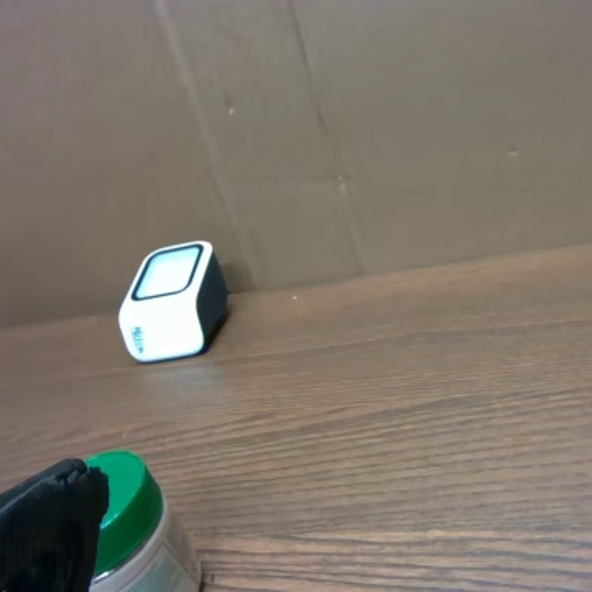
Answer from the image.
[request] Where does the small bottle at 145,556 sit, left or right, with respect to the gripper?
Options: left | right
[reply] left
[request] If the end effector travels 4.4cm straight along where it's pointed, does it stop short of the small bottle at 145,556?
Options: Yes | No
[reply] Yes
